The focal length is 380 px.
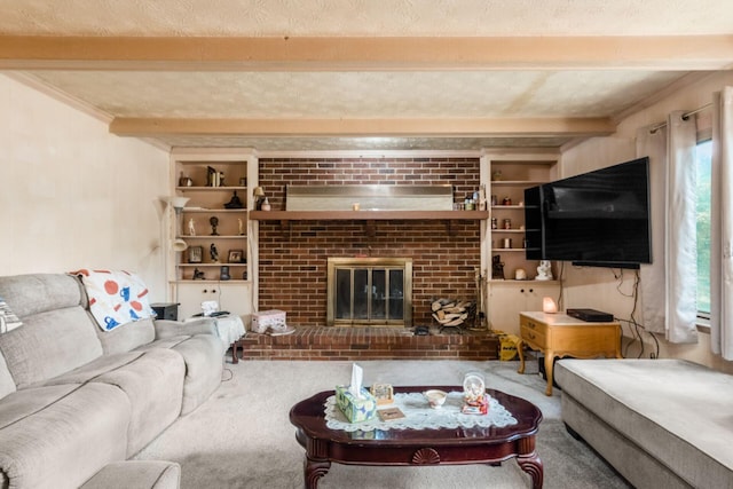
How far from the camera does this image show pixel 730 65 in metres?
2.05

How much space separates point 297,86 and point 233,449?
234 cm

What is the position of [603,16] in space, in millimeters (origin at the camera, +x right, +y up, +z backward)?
(1155, 1113, -1841)

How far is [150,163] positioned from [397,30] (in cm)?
316

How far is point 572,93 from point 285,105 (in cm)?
218

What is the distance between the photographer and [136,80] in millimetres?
2586

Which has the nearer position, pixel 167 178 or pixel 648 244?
pixel 648 244

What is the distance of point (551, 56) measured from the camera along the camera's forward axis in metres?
2.01

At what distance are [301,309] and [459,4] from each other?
3.42 metres

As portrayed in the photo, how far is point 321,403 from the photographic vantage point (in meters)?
1.88

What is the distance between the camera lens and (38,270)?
2602mm

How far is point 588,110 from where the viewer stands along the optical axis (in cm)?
312

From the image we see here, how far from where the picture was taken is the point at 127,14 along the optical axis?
1.81 meters

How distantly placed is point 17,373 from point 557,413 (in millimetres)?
3186

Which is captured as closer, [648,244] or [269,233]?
[648,244]

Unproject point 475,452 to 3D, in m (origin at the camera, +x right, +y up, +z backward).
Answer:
(0.44, -0.85, -1.53)

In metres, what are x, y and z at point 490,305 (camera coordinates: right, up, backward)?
(1.38, -0.68, -4.20)

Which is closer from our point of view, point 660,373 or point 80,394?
point 80,394

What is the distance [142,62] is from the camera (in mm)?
2049

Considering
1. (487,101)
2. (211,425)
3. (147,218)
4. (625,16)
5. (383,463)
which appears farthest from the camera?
(147,218)

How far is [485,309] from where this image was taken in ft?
13.9

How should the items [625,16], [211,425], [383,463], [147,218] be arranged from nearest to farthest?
[383,463] → [625,16] → [211,425] → [147,218]

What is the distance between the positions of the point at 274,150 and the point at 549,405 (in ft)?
11.9
